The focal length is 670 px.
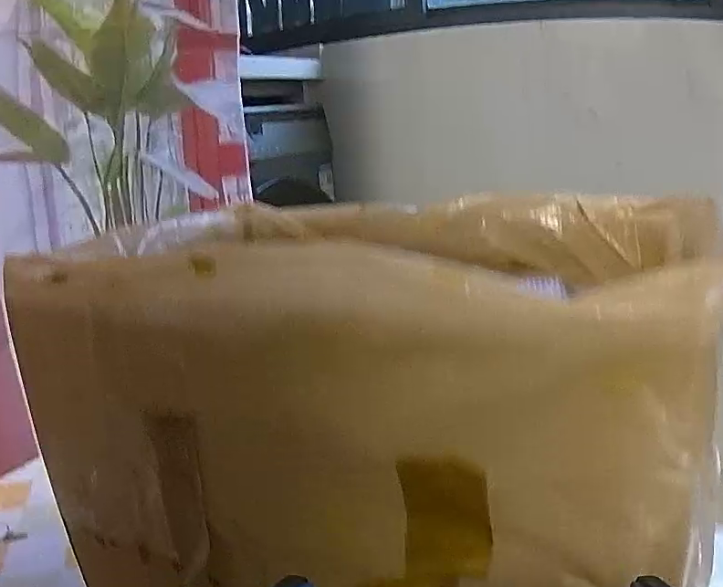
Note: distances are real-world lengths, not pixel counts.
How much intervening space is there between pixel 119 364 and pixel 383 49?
1343mm

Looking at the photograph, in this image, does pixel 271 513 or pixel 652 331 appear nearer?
pixel 652 331

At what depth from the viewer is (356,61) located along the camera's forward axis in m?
1.490

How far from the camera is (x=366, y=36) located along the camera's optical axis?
61.23 inches

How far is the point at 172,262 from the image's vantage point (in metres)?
0.221

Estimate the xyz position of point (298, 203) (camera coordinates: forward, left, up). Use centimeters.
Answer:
(138.2, 12.8, 18.5)

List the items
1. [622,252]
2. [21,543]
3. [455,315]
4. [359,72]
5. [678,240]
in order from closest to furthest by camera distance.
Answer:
[455,315], [678,240], [622,252], [21,543], [359,72]

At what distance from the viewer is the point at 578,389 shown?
161 mm

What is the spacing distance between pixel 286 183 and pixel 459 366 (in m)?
1.227

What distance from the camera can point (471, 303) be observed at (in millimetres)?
170

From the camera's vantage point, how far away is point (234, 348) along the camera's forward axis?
212 mm

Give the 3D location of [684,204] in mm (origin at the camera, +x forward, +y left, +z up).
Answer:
(301, -151, 47)

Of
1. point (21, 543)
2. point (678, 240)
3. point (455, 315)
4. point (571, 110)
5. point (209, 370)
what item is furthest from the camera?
point (571, 110)

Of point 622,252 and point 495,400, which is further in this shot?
point 622,252

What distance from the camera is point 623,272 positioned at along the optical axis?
33.2 centimetres

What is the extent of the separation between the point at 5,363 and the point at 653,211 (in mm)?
607

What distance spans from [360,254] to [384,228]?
213 millimetres

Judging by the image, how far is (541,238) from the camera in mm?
353

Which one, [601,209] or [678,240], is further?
[601,209]

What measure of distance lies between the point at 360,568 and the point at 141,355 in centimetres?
10.7

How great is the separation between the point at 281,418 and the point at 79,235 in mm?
578

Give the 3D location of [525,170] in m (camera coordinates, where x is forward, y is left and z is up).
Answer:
(1.370, -0.328, 0.260)

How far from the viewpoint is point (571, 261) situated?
34.6 cm
